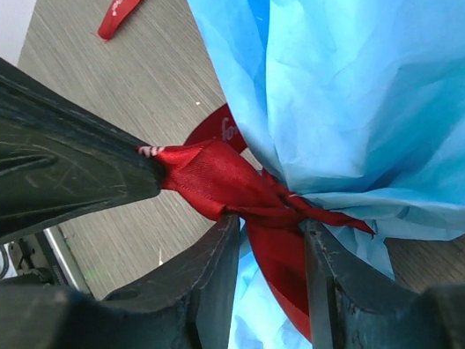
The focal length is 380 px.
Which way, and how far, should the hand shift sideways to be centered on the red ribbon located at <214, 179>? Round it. Left by 2 cm.
